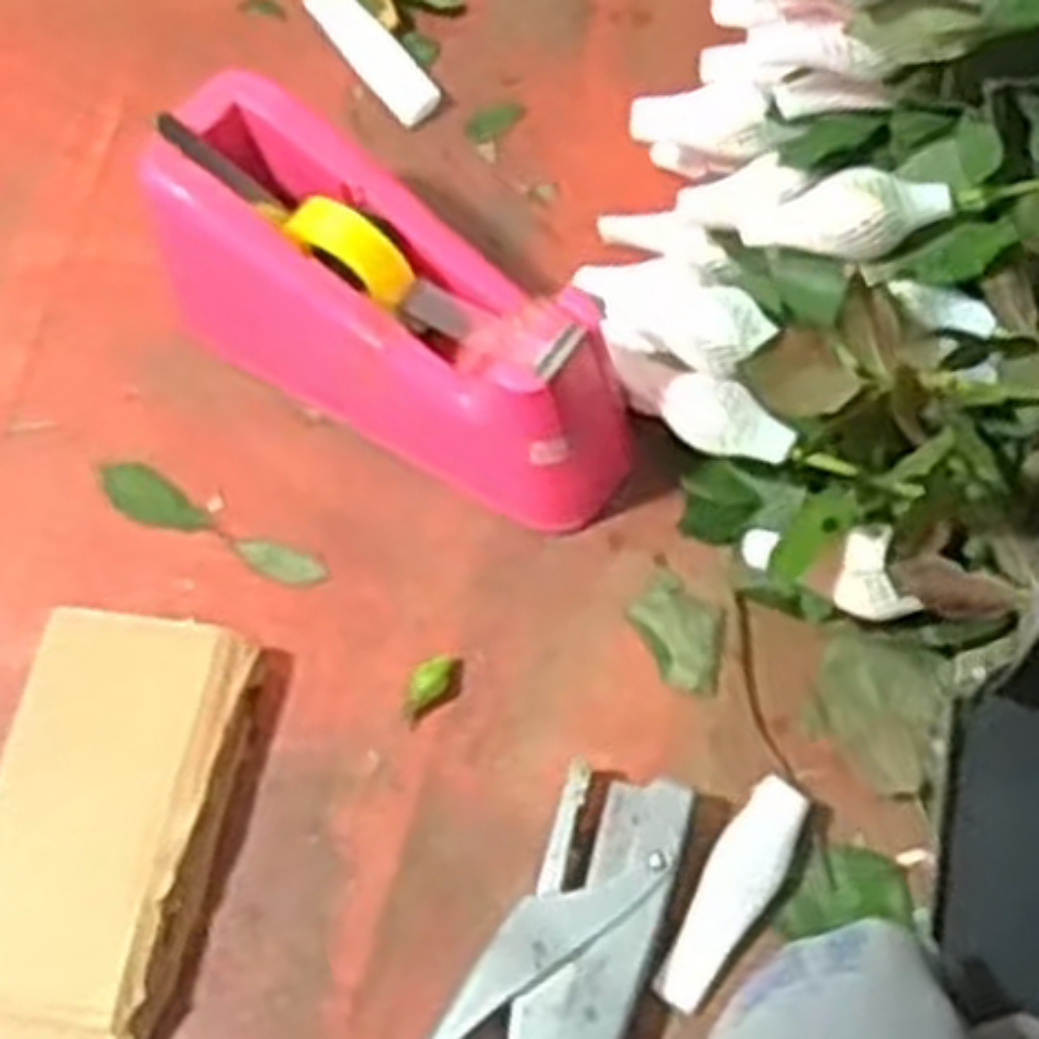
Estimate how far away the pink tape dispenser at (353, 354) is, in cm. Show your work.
Edges: (144, 148), (628, 482)
Physical size ~ 23.2 cm
Size in pixels = sqrt((628 - 144)**2 + (482 - 148)**2) = 588 px
Focal length ~ 1730 px
Distance from the camera = focal length * physical size / size in pixels = 1730 * 23.2 / 588 = 68.3 cm
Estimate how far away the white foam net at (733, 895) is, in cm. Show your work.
Edges: (790, 782), (676, 1012)
Physical size ~ 9.4 cm
Size in pixels = sqrt((790 - 676)**2 + (1012 - 782)**2) = 257 px
Distance from the camera = focal length * physical size / size in pixels = 1730 * 9.4 / 257 = 63.3 cm
